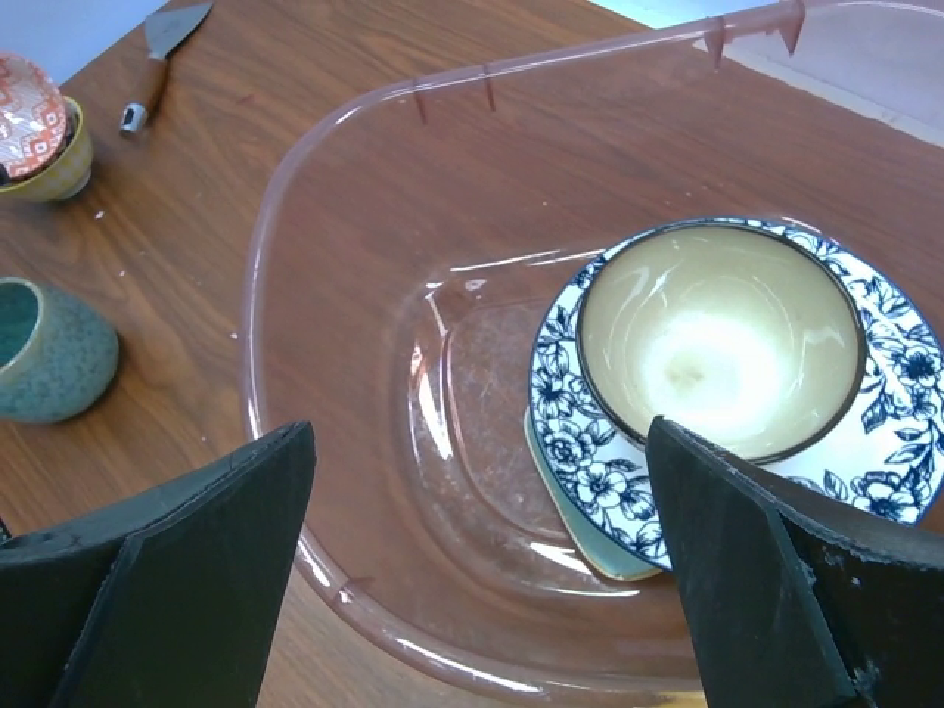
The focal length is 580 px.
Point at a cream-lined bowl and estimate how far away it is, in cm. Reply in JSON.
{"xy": [716, 328], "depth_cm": 31.7}
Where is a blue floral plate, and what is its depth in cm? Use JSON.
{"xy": [876, 463], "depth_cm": 28.9}
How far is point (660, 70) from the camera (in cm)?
33.3
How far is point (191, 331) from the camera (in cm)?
49.4
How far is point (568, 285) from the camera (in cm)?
35.9
